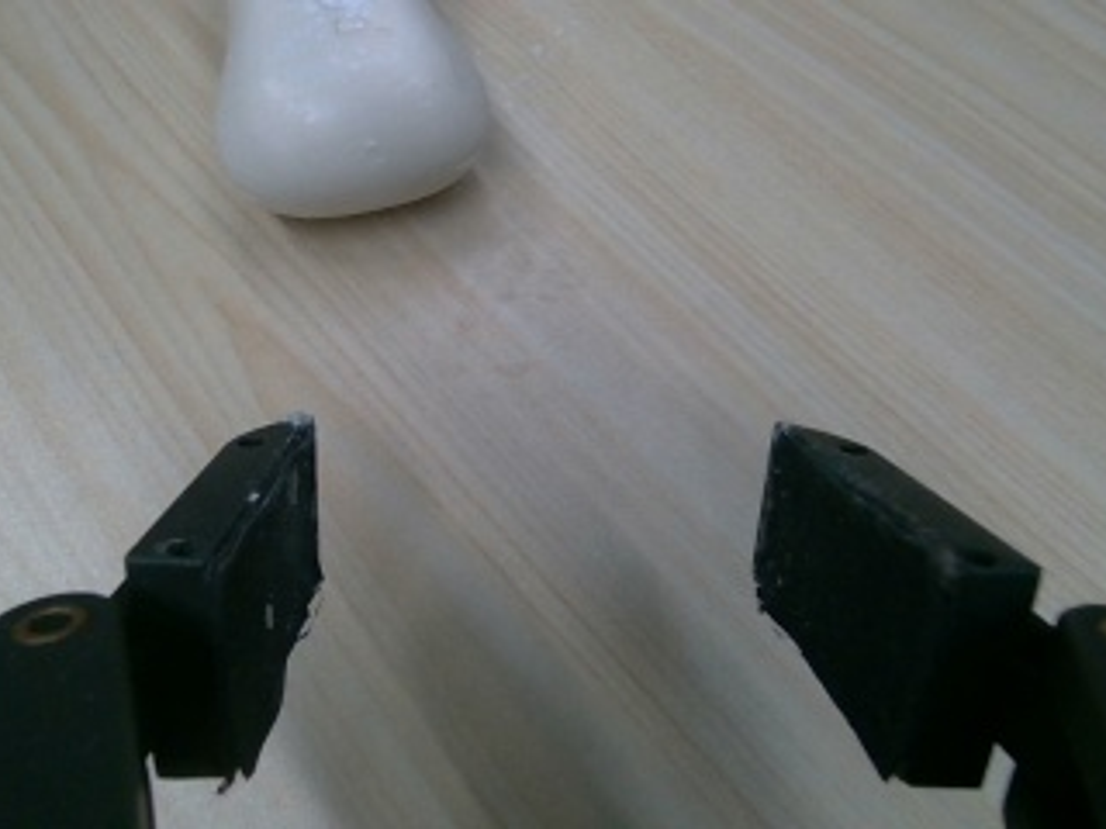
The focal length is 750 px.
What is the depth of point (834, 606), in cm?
8.1
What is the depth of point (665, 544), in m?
0.134
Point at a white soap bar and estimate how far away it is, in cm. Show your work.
Pixel: (350, 101)
Edge pixels: (219, 108), (485, 108)
Span in pixels = 485 - 219 = 266 px
Physical span ≈ 4.9 cm
Depth = focal length * physical span / span in pixels = 750 * 4.9 / 266 = 13.8 cm
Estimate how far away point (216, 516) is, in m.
0.073
